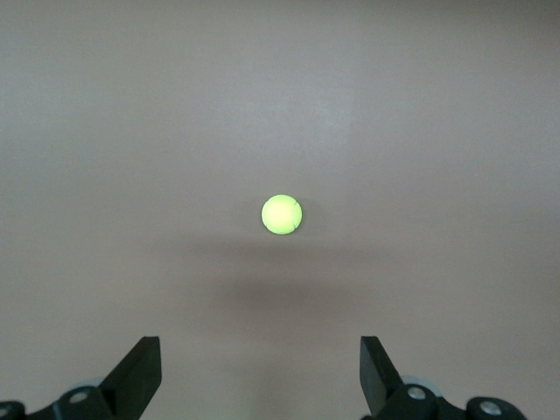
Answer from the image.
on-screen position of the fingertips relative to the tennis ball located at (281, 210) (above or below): Below.
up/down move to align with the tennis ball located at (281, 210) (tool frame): Up by 1.3 inches.
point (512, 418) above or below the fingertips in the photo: Below.
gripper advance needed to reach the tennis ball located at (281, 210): 15.1 inches.
